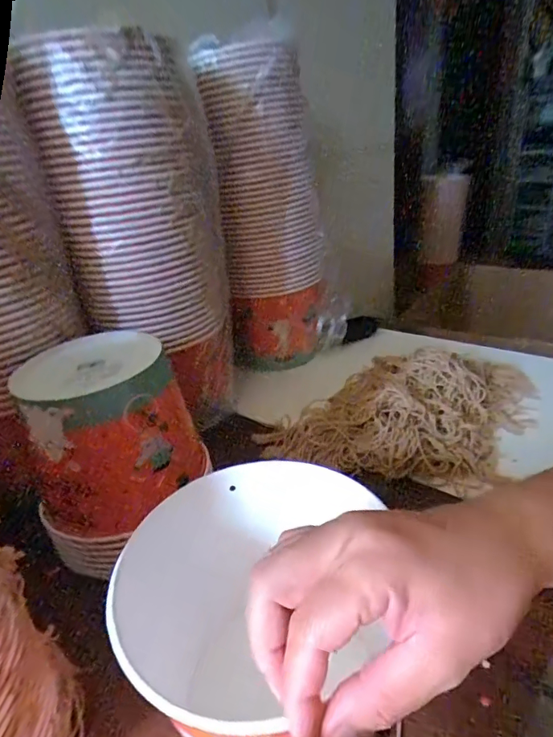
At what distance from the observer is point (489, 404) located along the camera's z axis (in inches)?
23.06

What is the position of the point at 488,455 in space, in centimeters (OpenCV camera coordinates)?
(23.2, 9.5, 49.9)

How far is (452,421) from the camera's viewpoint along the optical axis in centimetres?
50.3

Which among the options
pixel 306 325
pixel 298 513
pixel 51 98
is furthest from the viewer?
pixel 306 325

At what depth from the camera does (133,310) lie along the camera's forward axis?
49.9 cm

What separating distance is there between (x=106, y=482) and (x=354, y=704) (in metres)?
0.27

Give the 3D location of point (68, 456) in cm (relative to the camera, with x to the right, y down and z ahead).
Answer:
(-16.8, 7.1, 36.8)

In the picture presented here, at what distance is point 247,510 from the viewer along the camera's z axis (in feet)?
1.08

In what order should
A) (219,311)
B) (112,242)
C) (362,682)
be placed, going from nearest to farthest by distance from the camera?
1. (362,682)
2. (112,242)
3. (219,311)

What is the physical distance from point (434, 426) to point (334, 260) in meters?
0.32

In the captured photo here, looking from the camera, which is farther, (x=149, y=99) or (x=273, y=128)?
(x=273, y=128)

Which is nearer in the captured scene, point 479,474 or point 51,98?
point 51,98

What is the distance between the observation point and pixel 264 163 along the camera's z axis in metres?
0.62

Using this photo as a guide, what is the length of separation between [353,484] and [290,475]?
47mm

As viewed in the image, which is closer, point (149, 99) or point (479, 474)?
point (149, 99)

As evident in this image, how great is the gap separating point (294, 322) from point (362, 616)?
0.57m

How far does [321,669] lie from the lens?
0.17m

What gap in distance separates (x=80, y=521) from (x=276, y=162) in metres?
0.50

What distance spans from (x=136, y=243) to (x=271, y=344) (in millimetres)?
293

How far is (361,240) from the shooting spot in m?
0.70

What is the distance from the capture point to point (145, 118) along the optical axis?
1.409ft

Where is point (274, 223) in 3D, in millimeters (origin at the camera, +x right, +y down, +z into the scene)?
(-3, -204, 641)

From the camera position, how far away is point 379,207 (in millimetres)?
654
